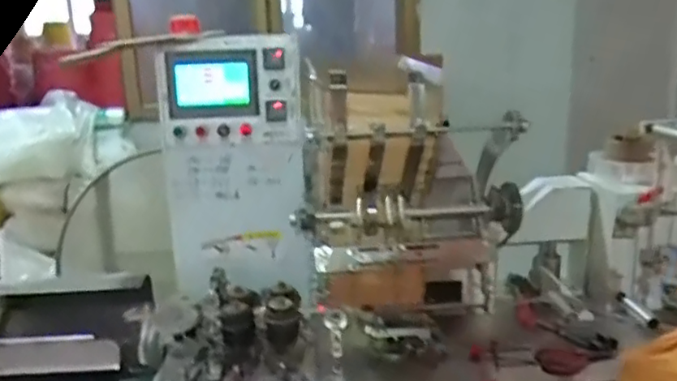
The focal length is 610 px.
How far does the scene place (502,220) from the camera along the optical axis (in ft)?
4.192

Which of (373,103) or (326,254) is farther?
(373,103)

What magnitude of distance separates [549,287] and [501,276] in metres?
0.221

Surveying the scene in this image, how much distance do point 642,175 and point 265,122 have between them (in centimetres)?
91.6

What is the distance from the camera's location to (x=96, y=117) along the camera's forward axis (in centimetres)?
275.5

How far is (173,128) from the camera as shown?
1340 mm

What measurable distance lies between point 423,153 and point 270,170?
38.2cm

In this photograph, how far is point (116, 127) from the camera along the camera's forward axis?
2800 millimetres

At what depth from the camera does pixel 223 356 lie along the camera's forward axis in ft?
4.116

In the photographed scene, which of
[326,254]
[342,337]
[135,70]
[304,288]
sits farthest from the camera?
[135,70]

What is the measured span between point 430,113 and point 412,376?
1.845ft

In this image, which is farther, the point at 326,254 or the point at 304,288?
the point at 304,288

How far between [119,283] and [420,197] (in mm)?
719

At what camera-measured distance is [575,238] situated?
1513 mm

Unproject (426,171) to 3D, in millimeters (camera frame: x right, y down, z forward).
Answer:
(176, -38, 1214)

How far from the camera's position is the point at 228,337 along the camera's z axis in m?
1.256

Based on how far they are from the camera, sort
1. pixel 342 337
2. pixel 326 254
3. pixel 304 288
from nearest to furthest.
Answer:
pixel 326 254 < pixel 342 337 < pixel 304 288

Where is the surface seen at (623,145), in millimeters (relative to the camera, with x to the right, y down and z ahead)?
(692, -109, 1476)

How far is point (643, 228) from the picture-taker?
1382mm

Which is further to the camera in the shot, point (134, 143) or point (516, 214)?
point (134, 143)

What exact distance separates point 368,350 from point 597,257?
598 mm

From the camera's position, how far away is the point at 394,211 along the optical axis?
1.247 metres

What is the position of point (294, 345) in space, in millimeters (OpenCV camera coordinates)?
(-95, 333, 1300)
